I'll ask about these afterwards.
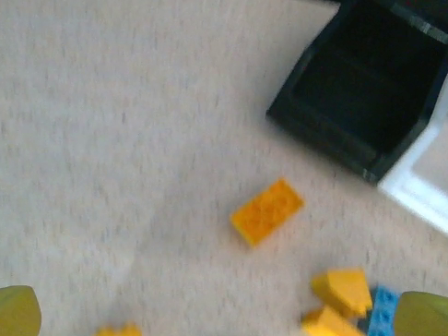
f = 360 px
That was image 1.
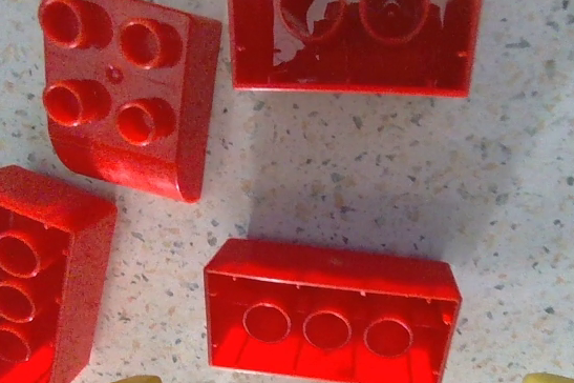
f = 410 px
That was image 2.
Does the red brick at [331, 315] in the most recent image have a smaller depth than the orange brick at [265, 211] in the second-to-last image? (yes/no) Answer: yes
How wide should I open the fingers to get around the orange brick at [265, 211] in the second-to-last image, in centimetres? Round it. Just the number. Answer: 3
